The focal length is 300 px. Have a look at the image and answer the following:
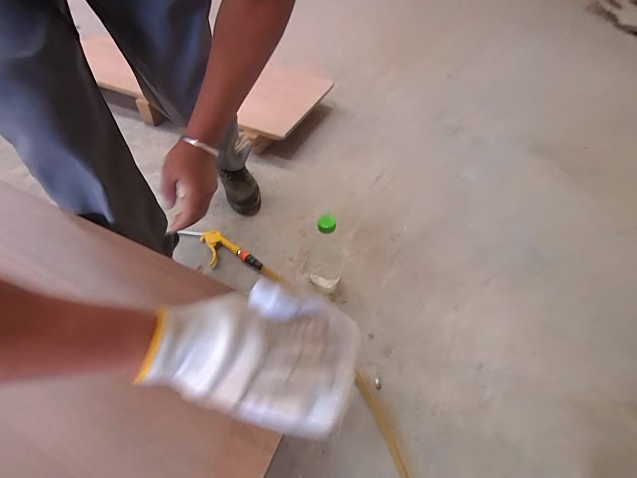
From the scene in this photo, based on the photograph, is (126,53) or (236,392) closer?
(236,392)

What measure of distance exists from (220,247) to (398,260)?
501 millimetres

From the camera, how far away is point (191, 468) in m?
0.281

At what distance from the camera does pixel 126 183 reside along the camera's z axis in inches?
20.62

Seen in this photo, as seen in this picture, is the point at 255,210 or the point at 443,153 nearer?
the point at 255,210

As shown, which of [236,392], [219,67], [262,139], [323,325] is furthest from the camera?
[262,139]

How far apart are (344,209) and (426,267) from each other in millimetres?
321

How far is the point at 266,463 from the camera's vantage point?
0.951ft

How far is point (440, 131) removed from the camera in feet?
4.590

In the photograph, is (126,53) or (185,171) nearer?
(185,171)

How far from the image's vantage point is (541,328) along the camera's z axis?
79.0cm

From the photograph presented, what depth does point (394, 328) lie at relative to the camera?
72.2 centimetres

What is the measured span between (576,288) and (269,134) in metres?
1.124

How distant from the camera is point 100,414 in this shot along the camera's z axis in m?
0.300

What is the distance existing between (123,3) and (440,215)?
93.6 cm

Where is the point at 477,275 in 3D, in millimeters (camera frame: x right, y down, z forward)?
(464, 108, 870)

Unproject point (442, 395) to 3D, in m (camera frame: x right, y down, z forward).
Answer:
(0.259, 0.328, 0.625)

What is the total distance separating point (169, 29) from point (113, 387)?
53.0cm

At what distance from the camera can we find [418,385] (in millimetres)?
633

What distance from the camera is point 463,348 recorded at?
702 millimetres

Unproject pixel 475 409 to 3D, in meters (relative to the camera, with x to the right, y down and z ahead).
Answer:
(0.324, 0.351, 0.615)

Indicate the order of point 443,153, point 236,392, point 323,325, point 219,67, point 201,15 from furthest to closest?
point 443,153 > point 201,15 > point 219,67 > point 323,325 > point 236,392

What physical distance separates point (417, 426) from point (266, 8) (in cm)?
75.6
